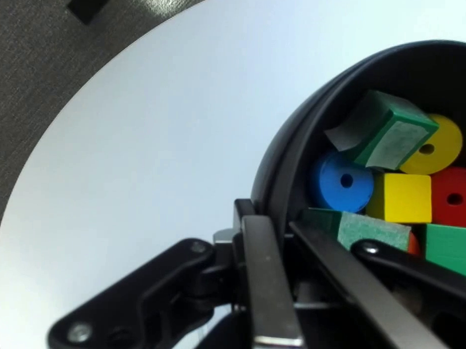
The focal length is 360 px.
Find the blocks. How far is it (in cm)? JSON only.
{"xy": [407, 198], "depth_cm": 18.3}
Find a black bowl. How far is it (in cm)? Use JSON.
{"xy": [463, 77], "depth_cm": 17.2}
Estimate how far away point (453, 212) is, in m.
0.190
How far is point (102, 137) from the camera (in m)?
0.438
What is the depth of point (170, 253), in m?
0.114
